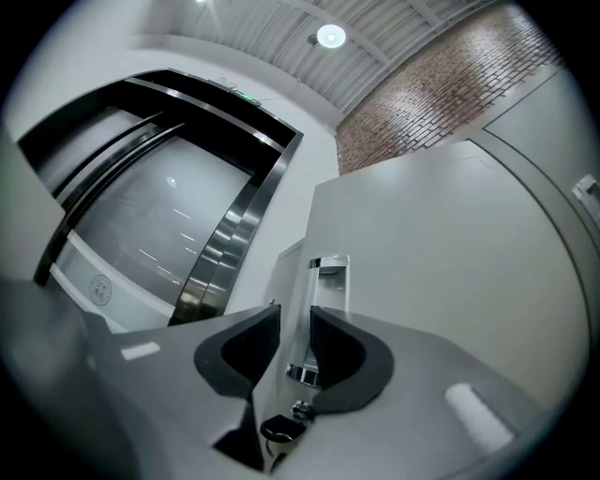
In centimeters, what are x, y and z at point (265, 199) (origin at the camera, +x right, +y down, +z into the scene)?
(-16.2, -18.6, 65.9)

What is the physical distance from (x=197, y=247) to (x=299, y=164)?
0.903m

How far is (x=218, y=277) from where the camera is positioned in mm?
409

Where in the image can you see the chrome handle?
[328, 280]

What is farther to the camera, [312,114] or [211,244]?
[312,114]

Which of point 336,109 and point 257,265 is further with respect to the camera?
point 336,109

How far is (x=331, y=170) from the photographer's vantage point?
137.8 centimetres

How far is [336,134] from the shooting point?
8.243 feet

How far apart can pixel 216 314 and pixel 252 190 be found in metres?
0.791

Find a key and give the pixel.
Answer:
[278,428]

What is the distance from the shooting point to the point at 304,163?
107.9 centimetres

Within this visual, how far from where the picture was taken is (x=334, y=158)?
5.394 feet

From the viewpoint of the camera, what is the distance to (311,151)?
131.7 centimetres

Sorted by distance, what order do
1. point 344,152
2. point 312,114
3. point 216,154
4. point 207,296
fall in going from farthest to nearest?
point 312,114, point 344,152, point 216,154, point 207,296

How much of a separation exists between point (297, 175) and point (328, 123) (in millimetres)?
2911

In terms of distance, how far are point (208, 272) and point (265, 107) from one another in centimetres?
189.6

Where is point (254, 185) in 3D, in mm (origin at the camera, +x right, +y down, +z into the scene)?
(-319, -374, 948)

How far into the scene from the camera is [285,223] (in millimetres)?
674

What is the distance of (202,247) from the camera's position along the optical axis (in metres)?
0.609
